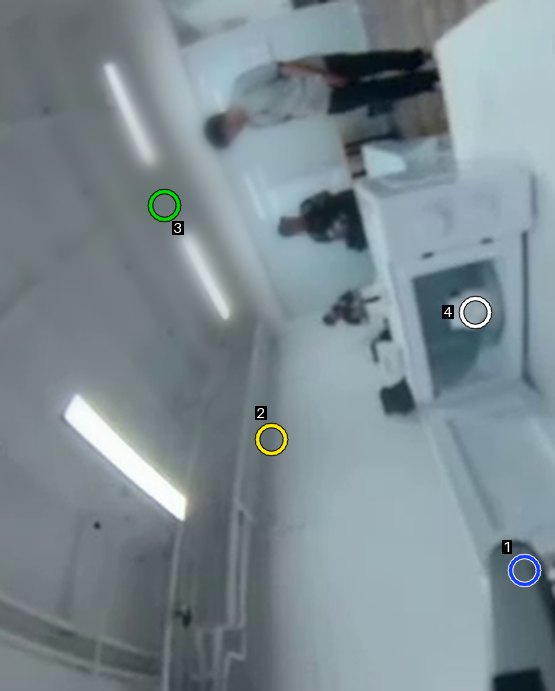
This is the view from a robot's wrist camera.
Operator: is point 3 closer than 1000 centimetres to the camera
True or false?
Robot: true
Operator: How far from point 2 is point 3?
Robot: 382 centimetres
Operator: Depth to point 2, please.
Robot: 475 centimetres
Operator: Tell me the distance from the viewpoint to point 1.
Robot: 11 centimetres
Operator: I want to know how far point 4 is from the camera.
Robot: 65 centimetres
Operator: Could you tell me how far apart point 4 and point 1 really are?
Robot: 64 centimetres
